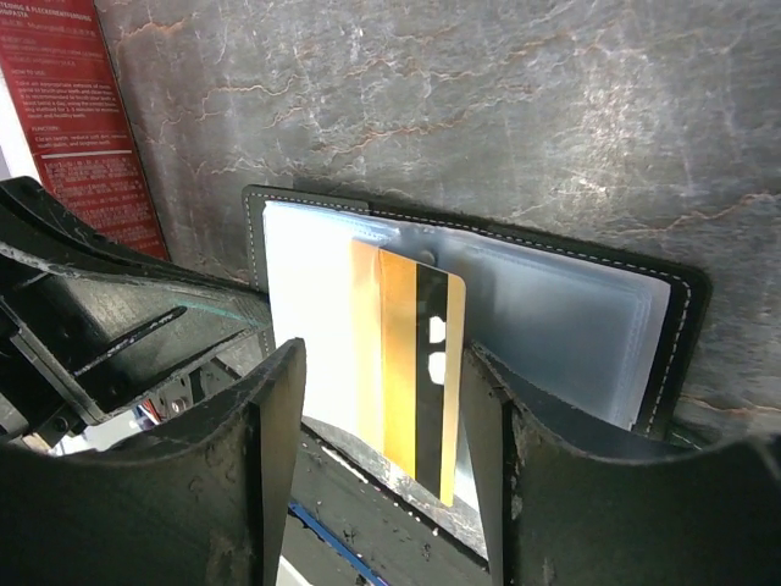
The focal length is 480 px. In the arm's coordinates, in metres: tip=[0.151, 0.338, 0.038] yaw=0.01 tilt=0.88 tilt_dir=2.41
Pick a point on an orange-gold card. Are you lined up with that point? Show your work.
Orange-gold card: pixel (409, 366)
Where the gripper would land, going straight down: (406, 338)
Error right in the image: about 0.001 m
Error up in the image: about -0.010 m
Image right, in the arm's axes = (cos(yaw), sin(yaw)) = (cos(0.01), sin(0.01)) = (1.000, 0.010)
Image up, in the arm's axes = (-sin(yaw), cos(yaw)) = (-0.010, 1.000)
Move = error right * image right + error up * image up = 0.001 * (1.000, 0.010) + (-0.010) * (-0.010, 1.000) = (0.001, -0.010) m
New position = tip + move = (0.151, 0.338) + (0.001, -0.010) = (0.152, 0.328) m
Length of the move = sqrt(0.001^2 + (-0.010)^2) = 0.010 m
Lined up (within 0.02 m)? 0.010 < 0.02, so yes
